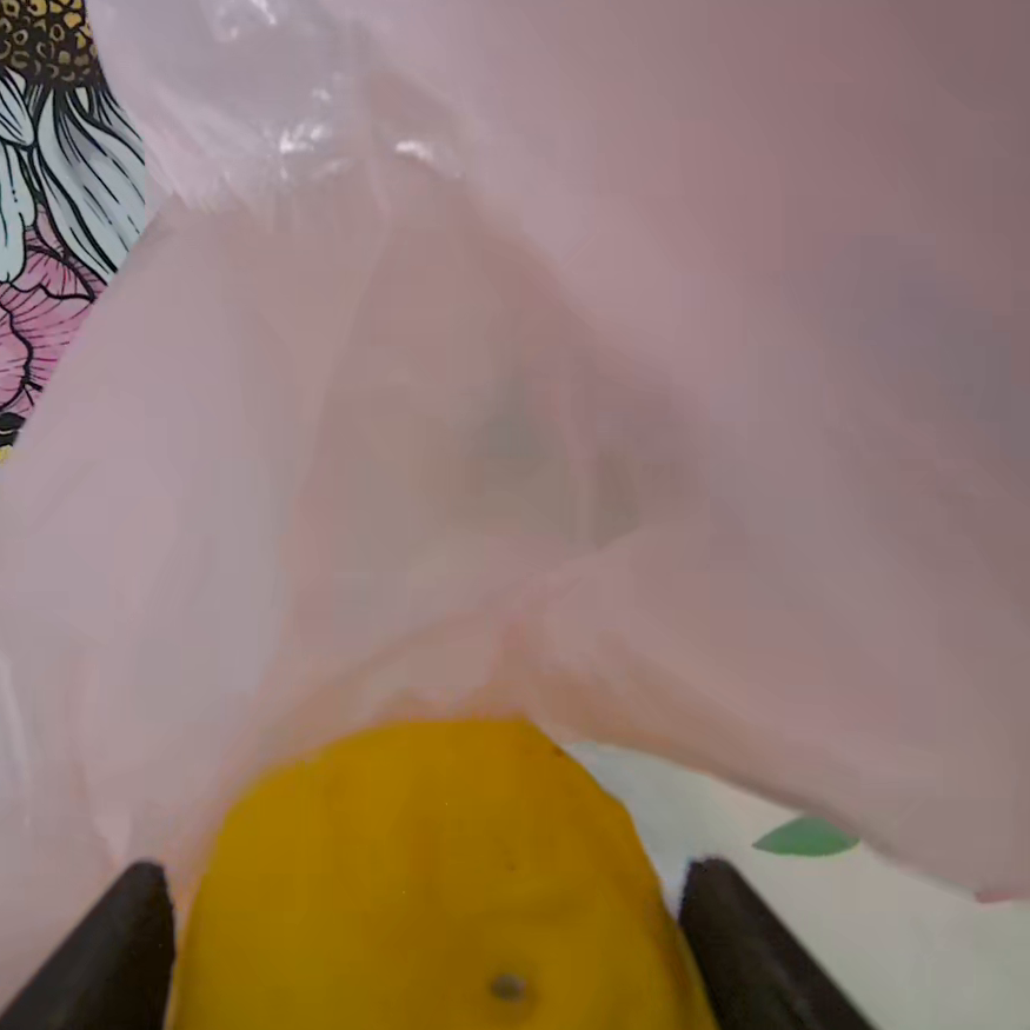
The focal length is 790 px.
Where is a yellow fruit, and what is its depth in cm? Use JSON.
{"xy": [443, 956], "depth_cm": 7.4}
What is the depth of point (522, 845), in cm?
8.1
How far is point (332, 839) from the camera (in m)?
0.079
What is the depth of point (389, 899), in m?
0.076
